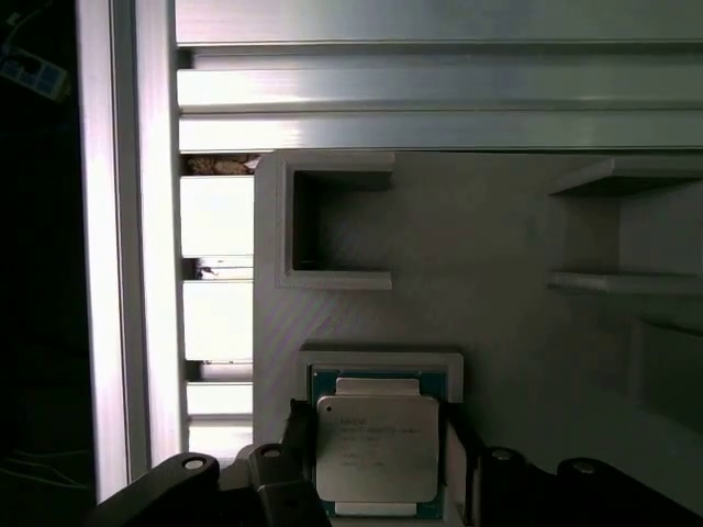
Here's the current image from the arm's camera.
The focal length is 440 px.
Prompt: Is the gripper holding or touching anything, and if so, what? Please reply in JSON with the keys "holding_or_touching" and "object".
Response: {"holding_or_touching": true, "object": "CPU"}

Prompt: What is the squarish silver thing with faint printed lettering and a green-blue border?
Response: It is a computer processor (CPU) with a metal lid.

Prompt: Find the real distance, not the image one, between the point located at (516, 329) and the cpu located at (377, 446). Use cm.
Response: 7cm

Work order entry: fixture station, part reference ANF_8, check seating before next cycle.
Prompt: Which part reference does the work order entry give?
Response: The part reference given is ANF_8.

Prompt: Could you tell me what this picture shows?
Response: A robot's wrist camera looks down at a grey fixture with raised holders, with a computer processor between the black gripper fingers and silvery metal rails along the left and top.

